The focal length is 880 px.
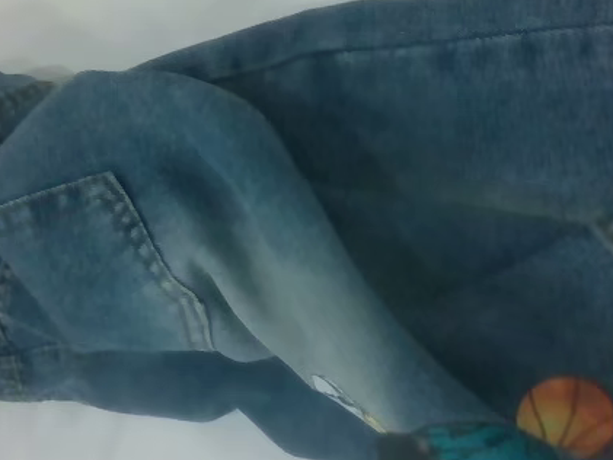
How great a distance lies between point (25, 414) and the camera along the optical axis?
0.467 m

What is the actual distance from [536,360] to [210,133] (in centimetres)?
13.3

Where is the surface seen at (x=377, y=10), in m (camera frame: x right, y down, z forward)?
(0.026, -0.081, 0.334)

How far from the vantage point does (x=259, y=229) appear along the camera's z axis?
12.12 inches

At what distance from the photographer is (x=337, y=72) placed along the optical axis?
343mm

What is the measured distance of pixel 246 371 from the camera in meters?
0.356

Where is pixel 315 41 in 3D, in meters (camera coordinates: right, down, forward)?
(0.003, -0.073, 0.346)

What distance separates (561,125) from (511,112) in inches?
0.69

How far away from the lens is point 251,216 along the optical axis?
0.305m

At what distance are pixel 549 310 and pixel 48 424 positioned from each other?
0.283 metres

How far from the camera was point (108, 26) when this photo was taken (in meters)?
0.414

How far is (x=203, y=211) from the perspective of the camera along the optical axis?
31.3 cm

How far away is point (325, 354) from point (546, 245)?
0.082 meters

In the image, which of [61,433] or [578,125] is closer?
[578,125]

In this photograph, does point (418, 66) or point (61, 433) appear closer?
point (418, 66)

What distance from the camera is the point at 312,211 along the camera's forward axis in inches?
12.24

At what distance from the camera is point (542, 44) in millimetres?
303

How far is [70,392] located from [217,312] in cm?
12.3

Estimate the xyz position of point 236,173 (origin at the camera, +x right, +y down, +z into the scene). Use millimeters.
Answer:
(-24, -19, 304)

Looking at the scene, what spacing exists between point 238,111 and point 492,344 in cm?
11.9
